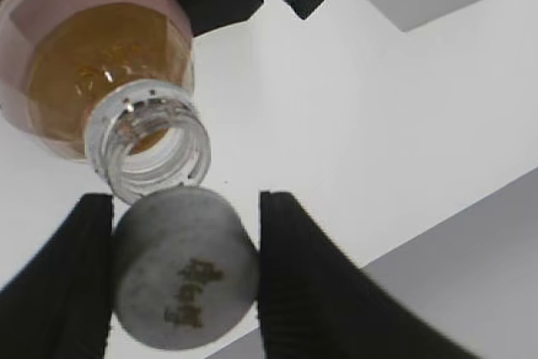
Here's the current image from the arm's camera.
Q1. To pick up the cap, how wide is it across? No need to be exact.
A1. approx. 1 in

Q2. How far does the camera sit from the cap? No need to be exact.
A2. approx. 4 in

